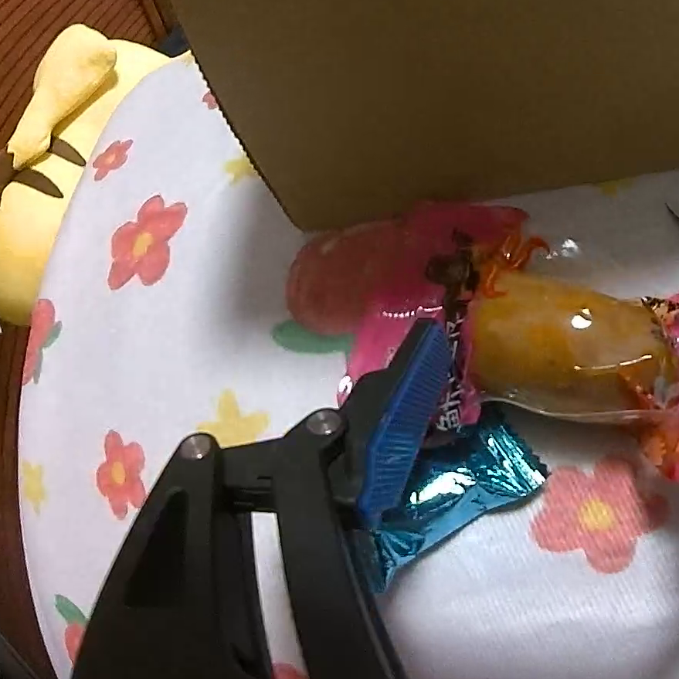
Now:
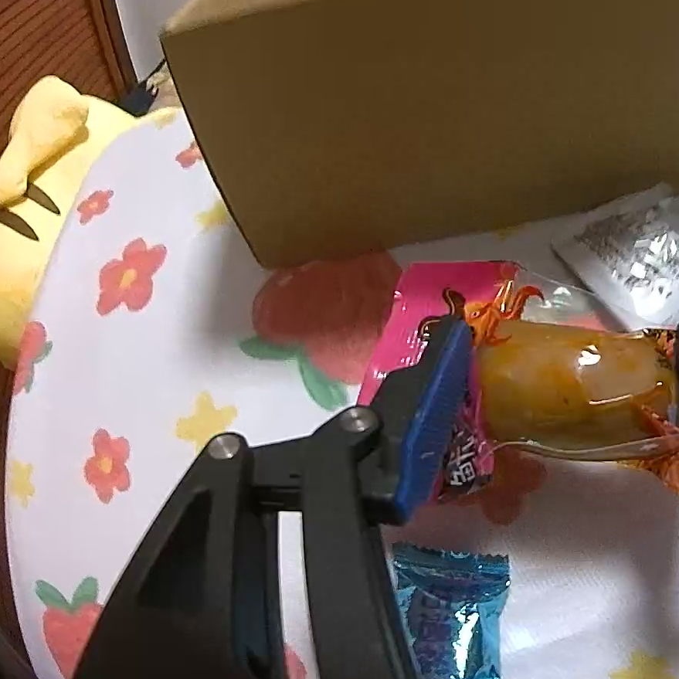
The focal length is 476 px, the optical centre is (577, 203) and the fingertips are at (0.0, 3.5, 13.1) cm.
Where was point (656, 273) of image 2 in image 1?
out of view
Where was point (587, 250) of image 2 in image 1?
out of view
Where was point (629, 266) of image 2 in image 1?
out of view
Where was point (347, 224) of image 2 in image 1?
[401, 174]
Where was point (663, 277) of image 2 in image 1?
out of view
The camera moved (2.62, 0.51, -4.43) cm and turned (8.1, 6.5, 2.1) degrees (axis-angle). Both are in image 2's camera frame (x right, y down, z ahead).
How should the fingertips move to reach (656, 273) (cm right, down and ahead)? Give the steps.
Match in image 1: out of view, so can't triangulate
Depth by eye ≈ 18.8 cm
Right of the camera = (x - centre x) * depth / focal length = (656 - 577) * 18.8 / 476 = 3.1 cm
Down from the camera = (y - centre y) * depth / focal length = (273 - 203) * 18.8 / 476 = 2.8 cm
Offset = (right, down, depth) - fingertips = (3.1, 2.8, 18.8) - (0.0, 3.5, 13.1) = (3.1, -0.7, 5.7) cm
Would the fingertips close on that exact spot? no
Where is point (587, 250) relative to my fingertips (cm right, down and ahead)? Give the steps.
Match in image 1: out of view, so can't triangulate
Depth by eye ≈ 20.6 cm
Right of the camera = (x - centre x) * depth / focal length = (587 - 577) * 20.6 / 476 = 0.4 cm
Down from the camera = (y - centre y) * depth / focal length = (250 - 203) * 20.6 / 476 = 2.0 cm
Offset = (right, down, depth) - fingertips = (0.4, 2.0, 20.6) - (0.0, 3.5, 13.1) = (0.4, -1.5, 7.5) cm
Would the fingertips close on that exact spot? no
